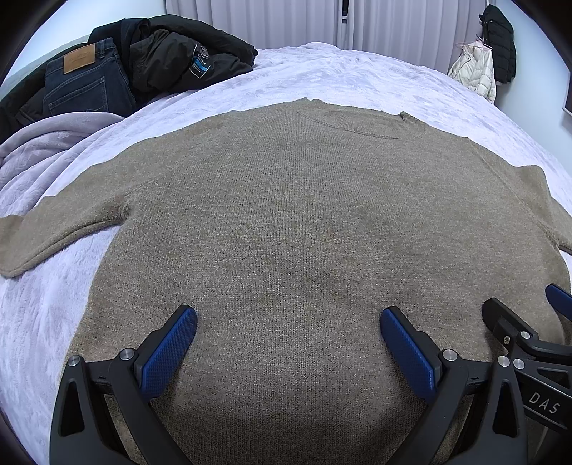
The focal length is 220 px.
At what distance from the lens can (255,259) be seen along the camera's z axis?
110 millimetres

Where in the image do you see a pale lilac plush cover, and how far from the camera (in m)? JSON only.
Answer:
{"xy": [357, 85], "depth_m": 0.315}

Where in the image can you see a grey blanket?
(39, 142)

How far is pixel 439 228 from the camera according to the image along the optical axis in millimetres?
122

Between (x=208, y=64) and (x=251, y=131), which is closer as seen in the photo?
(x=251, y=131)

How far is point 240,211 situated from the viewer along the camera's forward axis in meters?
0.130

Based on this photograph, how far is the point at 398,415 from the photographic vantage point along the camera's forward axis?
0.066 metres

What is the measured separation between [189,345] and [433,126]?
367mm

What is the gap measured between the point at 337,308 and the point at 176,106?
1.378 feet

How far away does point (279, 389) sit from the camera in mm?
74

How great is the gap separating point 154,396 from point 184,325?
0.115ft

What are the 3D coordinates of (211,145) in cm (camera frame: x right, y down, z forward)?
(-6.7, -8.6, 17.1)

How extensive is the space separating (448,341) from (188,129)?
0.929ft

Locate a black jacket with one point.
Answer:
(186,53)

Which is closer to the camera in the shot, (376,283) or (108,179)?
(376,283)

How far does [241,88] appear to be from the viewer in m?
0.333

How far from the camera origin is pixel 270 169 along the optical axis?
0.152 metres

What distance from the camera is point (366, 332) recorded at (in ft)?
0.295

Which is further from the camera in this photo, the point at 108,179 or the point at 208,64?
the point at 208,64

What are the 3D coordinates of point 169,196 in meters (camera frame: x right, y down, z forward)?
(-0.079, -0.032, 0.131)
